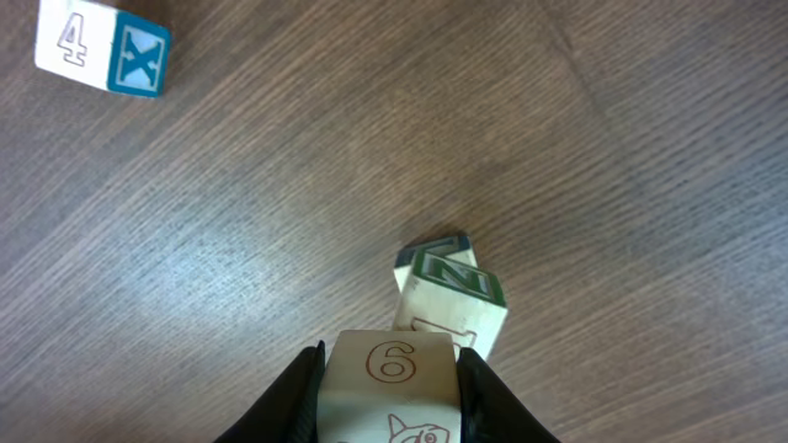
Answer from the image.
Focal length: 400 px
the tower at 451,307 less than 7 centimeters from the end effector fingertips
yes

